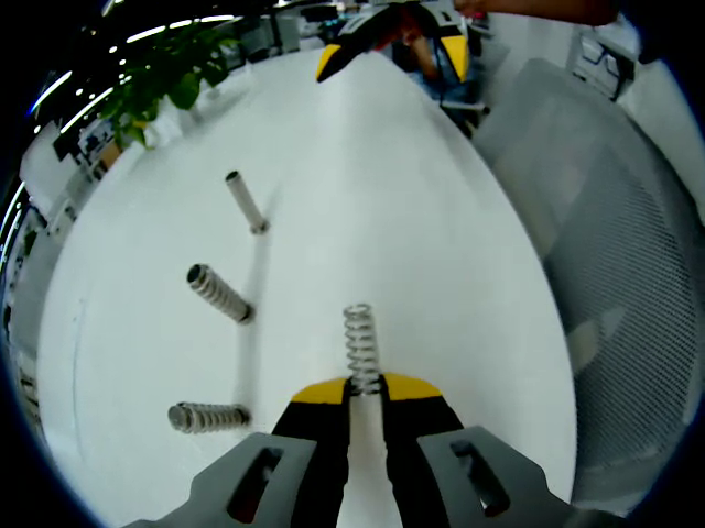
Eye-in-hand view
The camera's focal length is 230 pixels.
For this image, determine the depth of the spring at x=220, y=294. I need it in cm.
about 11 centimeters
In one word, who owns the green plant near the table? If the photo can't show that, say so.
Unknown
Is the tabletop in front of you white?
Yes, the tabletop is white.
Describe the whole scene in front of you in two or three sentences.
A white table holds several small metal parts, and your black and yellow gripper is at a coiled spring near its front. Another black and yellow gripper is at the far end of the table, with a green leafy plant off to the left. A grey mesh chair stands on the right, and the background looks like an indoor workspace with bright strip lights.
